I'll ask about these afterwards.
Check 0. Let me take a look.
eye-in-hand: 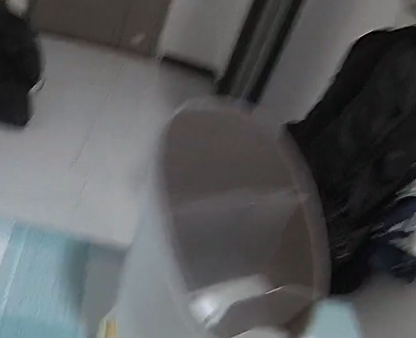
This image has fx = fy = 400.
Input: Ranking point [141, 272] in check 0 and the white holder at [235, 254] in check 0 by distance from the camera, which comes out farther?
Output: white holder at [235, 254] in check 0
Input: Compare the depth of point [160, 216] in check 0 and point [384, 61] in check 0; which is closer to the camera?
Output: point [160, 216] in check 0
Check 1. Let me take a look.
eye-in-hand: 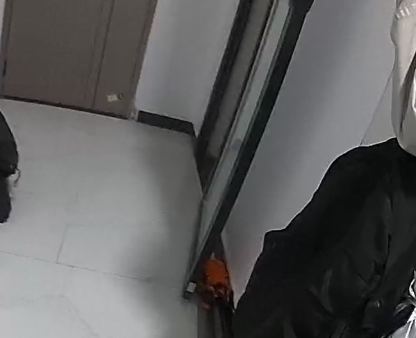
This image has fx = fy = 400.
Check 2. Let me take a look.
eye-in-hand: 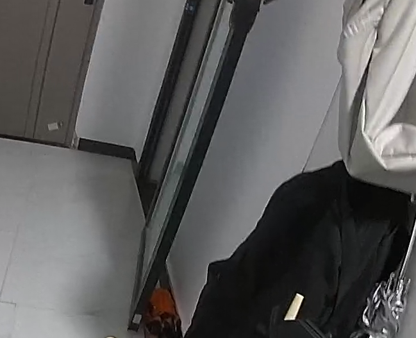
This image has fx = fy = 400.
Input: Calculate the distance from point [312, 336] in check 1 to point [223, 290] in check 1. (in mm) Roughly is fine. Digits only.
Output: 687
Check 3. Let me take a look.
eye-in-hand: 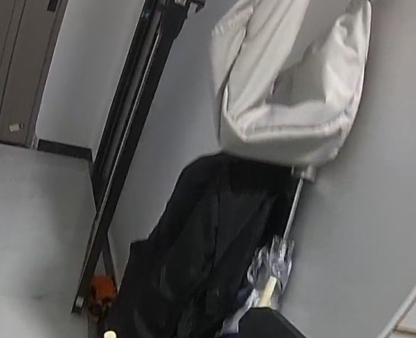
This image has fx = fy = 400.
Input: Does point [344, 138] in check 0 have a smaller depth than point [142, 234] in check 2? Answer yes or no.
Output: Yes
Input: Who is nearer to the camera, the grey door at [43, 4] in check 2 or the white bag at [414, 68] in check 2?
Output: white bag
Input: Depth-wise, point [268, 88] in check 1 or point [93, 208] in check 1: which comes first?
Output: point [268, 88] in check 1
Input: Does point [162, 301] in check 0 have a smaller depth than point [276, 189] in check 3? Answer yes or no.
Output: Yes
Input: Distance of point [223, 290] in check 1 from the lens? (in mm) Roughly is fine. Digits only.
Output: 1133
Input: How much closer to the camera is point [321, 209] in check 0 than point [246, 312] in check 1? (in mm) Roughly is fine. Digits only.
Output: 136
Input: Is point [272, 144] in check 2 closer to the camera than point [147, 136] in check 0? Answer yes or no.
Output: Yes
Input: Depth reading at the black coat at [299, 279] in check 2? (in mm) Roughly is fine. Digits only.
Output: 422
